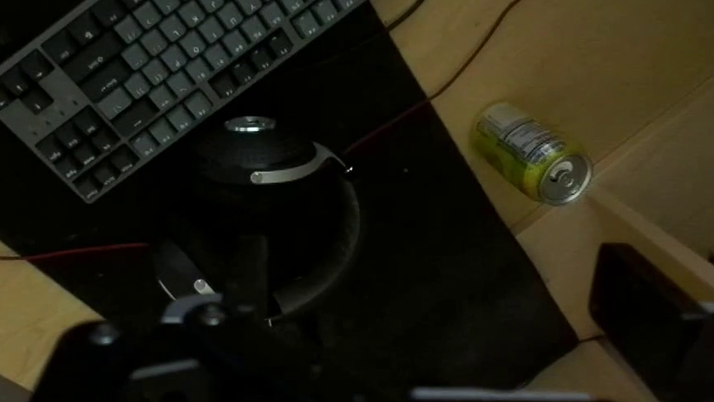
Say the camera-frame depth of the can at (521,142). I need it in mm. 566 millimetres
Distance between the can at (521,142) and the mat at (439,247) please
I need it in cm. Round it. 19 centimetres
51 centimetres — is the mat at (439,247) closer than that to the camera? no
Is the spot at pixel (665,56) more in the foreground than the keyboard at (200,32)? no
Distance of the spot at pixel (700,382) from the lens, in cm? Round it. 9 centimetres
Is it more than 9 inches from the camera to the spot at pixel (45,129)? yes
